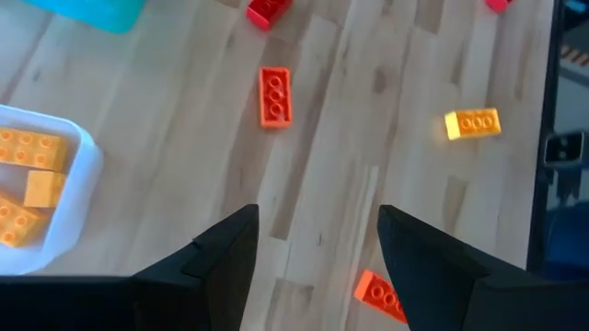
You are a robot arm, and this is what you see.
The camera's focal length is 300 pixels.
point column 284, row 222/point column 546, row 68 closer to camera: point column 284, row 222
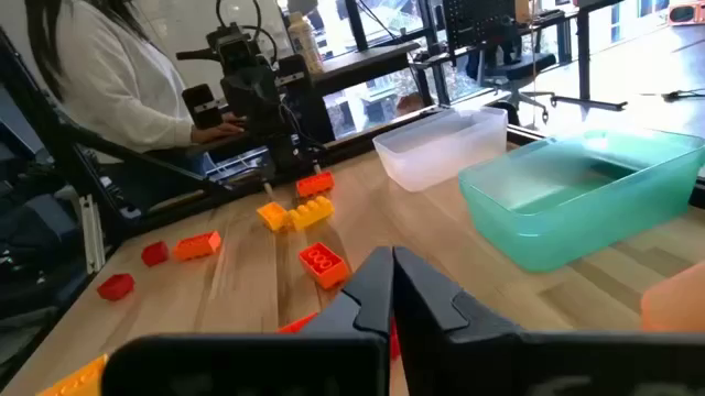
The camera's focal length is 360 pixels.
point column 541, row 59/point column 666, row 182 closer to camera: point column 666, row 182
